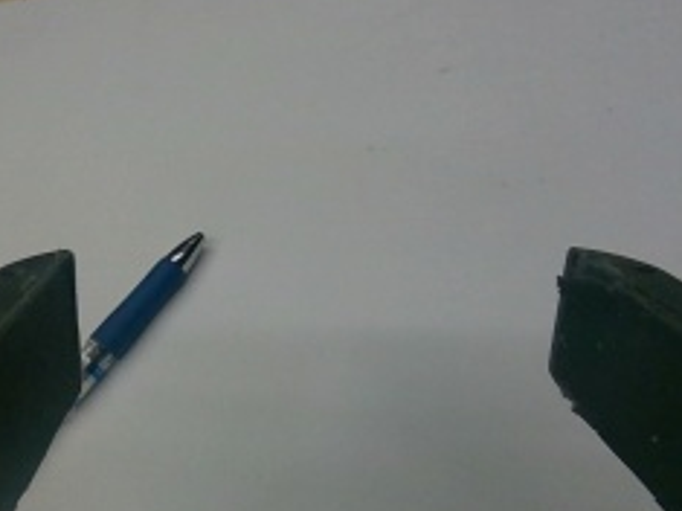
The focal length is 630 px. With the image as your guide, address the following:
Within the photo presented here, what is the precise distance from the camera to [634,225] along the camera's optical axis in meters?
0.208

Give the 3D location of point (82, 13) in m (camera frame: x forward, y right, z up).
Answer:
(0.353, -0.153, 0.144)

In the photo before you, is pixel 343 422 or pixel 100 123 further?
pixel 100 123

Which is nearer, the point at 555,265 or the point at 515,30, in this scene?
the point at 555,265

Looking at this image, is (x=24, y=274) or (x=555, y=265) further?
(x=555, y=265)

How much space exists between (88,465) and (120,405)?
0.068 feet

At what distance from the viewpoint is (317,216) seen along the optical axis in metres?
0.231

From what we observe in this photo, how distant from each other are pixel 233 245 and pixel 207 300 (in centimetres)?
2.4

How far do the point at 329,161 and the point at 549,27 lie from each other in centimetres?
10.9

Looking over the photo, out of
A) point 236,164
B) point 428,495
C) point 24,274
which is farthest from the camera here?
point 236,164

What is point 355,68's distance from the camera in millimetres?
277

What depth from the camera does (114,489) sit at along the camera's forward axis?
180 millimetres

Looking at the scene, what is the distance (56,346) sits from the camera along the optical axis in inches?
3.25

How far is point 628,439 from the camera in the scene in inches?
3.40

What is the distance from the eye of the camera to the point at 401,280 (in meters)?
0.209

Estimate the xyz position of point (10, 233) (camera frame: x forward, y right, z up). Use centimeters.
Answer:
(25.2, -14.1, 0.9)

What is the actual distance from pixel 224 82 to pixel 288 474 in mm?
184

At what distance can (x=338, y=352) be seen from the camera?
0.645ft

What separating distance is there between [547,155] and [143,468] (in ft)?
0.556

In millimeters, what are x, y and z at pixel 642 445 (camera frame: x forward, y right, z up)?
(84, 37, -24)

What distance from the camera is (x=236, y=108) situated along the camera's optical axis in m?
0.275

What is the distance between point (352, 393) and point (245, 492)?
4.1 centimetres

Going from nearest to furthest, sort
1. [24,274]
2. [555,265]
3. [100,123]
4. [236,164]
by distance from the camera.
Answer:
[24,274] → [555,265] → [236,164] → [100,123]
